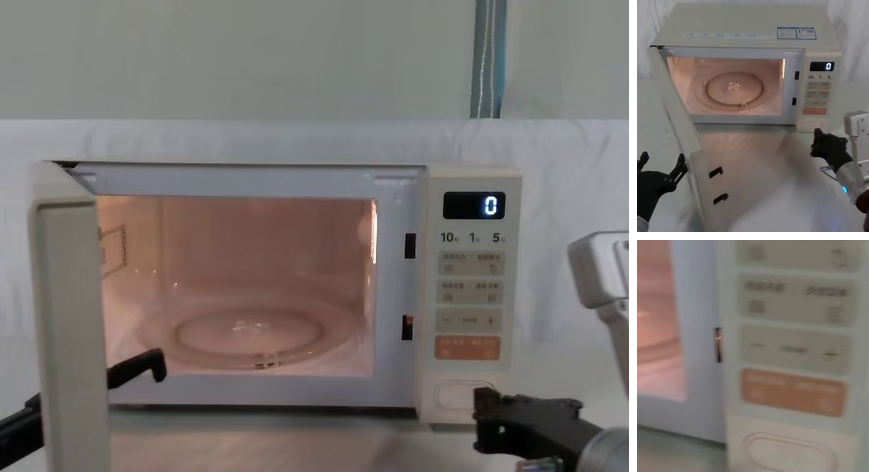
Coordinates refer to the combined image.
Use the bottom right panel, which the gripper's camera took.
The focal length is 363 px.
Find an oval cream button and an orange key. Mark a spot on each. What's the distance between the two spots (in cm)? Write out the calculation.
Oval cream button: pixel (791, 456), depth ≈ 21.9 cm
Orange key: pixel (791, 394), depth ≈ 19.8 cm
Difference across the image ≈ 4.0 cm
Depth difference = 21.9 − 19.8 = 2.1 cm
Total distance = √(difference across the image² + depth difference²) = √(4.0² + 2.1²) = 4.5 cm
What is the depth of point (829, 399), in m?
0.192
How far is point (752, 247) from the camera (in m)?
0.168
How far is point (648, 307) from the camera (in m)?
0.441
